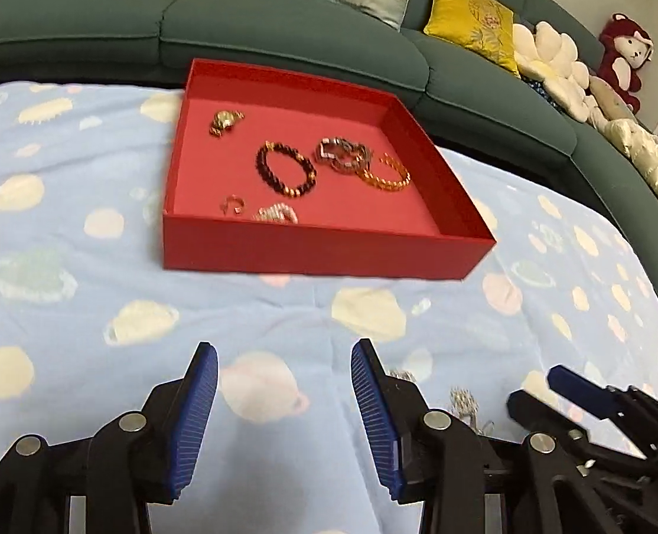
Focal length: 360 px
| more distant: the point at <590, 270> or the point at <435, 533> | The point at <590, 270> |
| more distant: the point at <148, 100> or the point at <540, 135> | The point at <540, 135> |
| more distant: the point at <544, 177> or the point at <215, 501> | The point at <544, 177> |
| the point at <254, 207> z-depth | 27.1 centimetres |
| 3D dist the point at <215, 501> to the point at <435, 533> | 13.4 centimetres |
